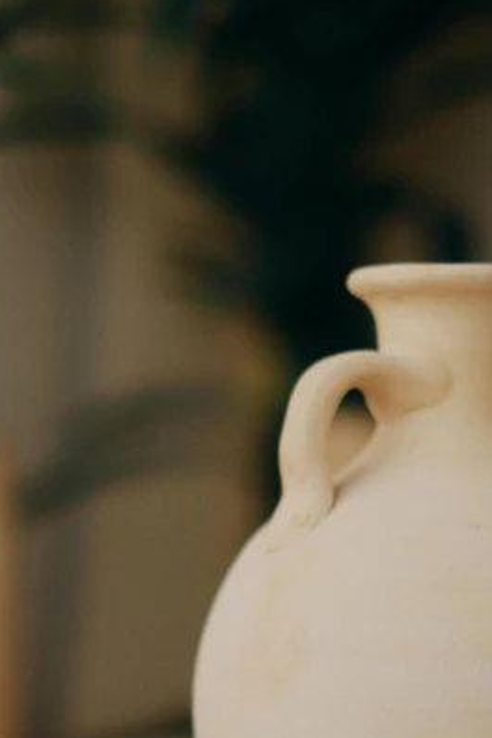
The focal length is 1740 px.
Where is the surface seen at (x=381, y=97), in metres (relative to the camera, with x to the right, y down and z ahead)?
(0.20, -0.39, 2.55)

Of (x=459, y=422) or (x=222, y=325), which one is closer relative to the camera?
(x=459, y=422)

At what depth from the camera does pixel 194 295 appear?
2.77m

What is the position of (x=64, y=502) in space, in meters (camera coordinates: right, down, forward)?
(-0.26, 0.19, 2.53)

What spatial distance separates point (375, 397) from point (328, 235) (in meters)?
1.82

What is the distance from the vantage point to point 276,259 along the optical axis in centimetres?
239

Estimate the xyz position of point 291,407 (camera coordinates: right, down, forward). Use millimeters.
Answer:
(16, 13, 603)

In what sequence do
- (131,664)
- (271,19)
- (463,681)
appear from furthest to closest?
(131,664) > (271,19) > (463,681)

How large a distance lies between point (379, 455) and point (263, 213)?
6.06 feet

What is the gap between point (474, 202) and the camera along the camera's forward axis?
2870 millimetres

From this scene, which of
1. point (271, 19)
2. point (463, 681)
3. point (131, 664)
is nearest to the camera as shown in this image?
point (463, 681)

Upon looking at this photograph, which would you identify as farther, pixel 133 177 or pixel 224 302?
pixel 133 177

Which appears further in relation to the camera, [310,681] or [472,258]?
[472,258]

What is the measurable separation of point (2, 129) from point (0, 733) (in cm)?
106

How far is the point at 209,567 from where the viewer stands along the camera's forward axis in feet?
10.0

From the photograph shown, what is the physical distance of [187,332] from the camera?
3.03m

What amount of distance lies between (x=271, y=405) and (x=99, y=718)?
0.72 m

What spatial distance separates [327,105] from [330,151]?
64 millimetres

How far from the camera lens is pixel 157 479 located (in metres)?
2.96

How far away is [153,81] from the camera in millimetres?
2969

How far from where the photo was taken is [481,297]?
0.62m

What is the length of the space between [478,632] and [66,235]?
2.34m

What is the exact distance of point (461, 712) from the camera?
1.76 ft
